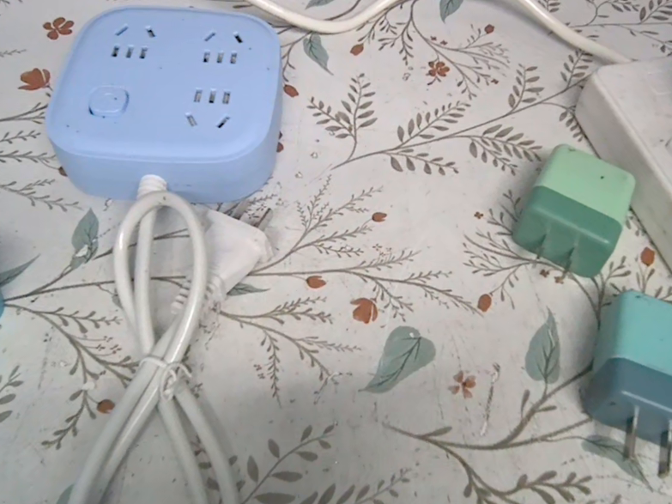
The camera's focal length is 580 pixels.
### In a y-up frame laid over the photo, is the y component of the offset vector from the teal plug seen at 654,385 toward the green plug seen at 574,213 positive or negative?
Positive.

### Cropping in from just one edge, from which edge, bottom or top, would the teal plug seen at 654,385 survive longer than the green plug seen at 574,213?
Top.

